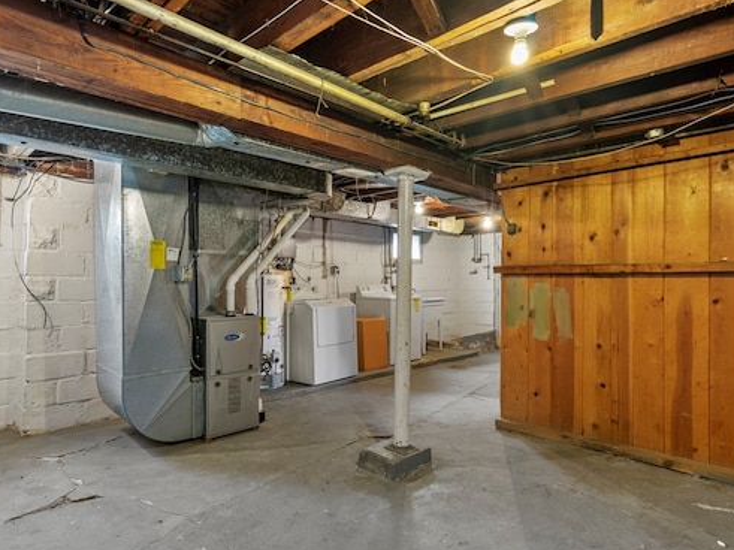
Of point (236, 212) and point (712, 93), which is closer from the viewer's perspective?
point (712, 93)

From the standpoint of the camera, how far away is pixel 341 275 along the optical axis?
5838mm

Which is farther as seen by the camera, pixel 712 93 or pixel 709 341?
pixel 709 341

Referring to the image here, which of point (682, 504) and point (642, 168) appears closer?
point (682, 504)

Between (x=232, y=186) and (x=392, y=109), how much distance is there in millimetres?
1681

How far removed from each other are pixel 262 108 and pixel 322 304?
122 inches

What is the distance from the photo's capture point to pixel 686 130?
8.68ft

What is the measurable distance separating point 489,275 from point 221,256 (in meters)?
5.19

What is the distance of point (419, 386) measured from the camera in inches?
191

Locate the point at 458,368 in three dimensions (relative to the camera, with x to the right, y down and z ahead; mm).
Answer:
(1199, 1221, 5855)

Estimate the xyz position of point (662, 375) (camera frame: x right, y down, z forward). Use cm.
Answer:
(186, 63, 279)

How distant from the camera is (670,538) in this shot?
6.64 ft

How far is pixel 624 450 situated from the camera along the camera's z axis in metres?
2.89

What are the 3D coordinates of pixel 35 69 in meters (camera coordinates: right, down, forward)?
(-1.10, -0.69, 1.46)

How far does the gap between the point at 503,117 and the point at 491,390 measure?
2935 millimetres

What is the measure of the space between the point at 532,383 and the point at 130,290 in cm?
292

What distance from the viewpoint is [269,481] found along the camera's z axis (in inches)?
102

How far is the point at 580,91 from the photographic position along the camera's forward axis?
2074 millimetres

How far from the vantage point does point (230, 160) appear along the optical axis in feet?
9.24

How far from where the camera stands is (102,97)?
1.87 m

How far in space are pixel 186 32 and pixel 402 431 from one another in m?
2.39

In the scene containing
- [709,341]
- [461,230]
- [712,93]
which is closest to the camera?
[712,93]

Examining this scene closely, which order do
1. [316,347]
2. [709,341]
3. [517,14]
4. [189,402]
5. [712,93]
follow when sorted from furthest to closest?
[316,347], [189,402], [709,341], [712,93], [517,14]
